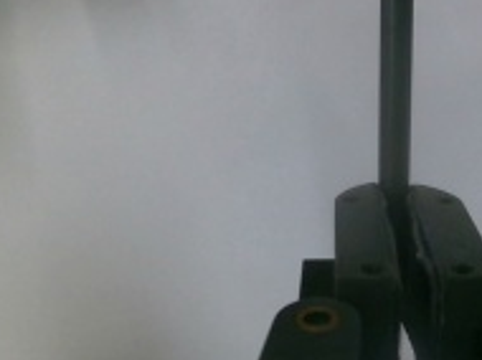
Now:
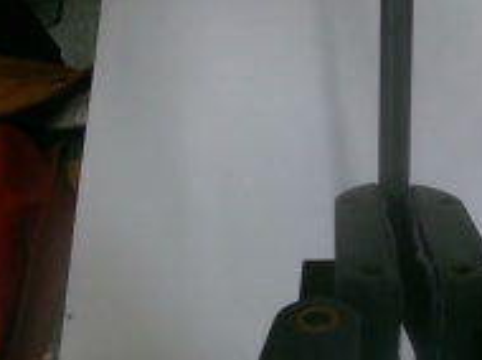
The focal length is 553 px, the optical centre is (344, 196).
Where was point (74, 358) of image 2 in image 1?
out of view
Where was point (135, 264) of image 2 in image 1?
out of view
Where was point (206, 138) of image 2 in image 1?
[50, 185]
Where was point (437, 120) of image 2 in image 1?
[241, 113]
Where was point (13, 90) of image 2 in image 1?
out of view
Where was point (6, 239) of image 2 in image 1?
out of view
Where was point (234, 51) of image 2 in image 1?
[68, 114]
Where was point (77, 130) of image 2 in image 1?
out of view
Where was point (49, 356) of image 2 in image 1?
out of view
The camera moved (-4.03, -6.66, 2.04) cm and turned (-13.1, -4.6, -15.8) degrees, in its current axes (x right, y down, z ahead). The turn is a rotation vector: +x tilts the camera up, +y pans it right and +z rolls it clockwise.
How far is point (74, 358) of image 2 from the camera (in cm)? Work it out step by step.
In image 1: out of view, so can't triangulate
Depth ~ 18.8 cm
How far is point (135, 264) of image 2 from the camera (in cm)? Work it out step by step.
In image 1: out of view, so can't triangulate
Depth ~ 19.7 cm
